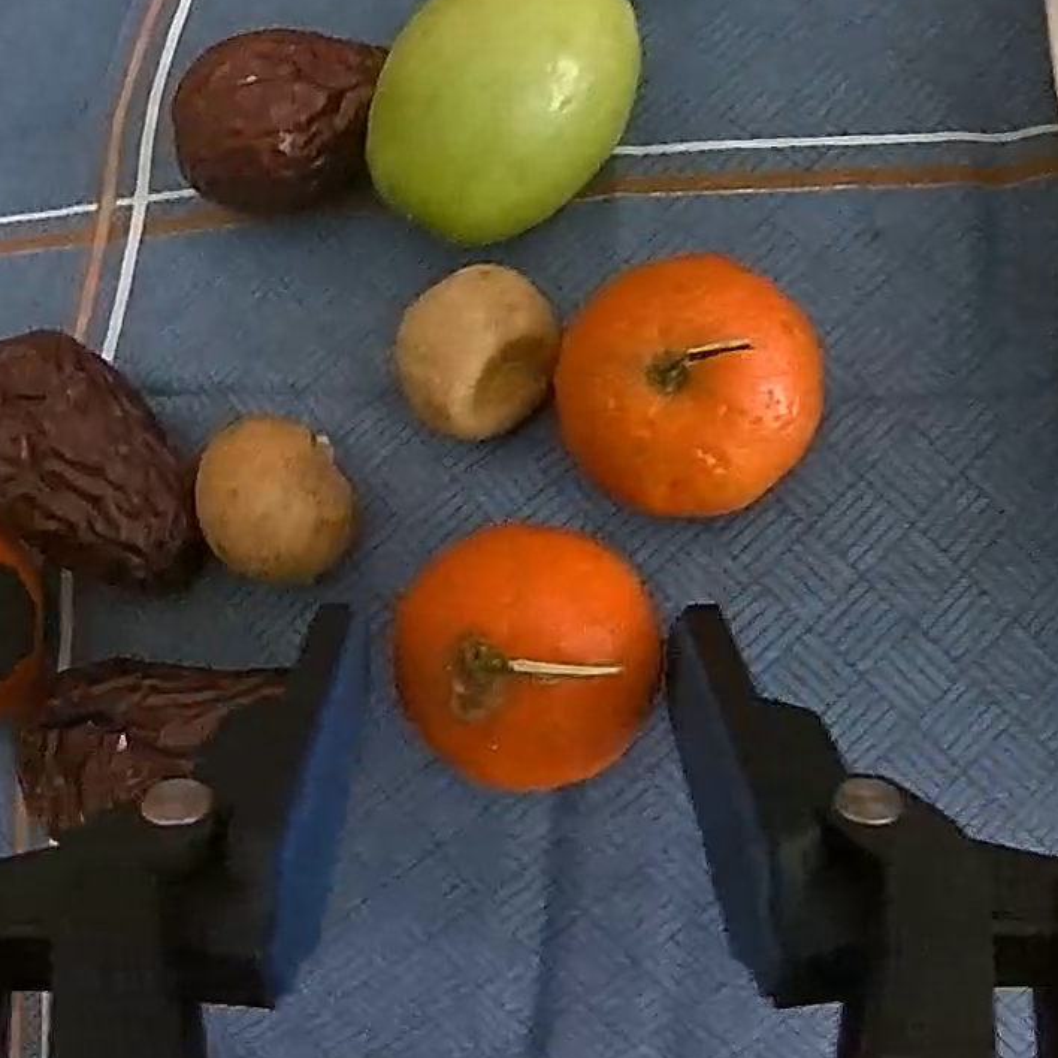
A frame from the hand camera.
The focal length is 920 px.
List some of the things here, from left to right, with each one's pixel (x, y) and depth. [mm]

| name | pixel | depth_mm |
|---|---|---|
| brown dried date | [106, 731] | 122 |
| brown dried date | [268, 121] | 148 |

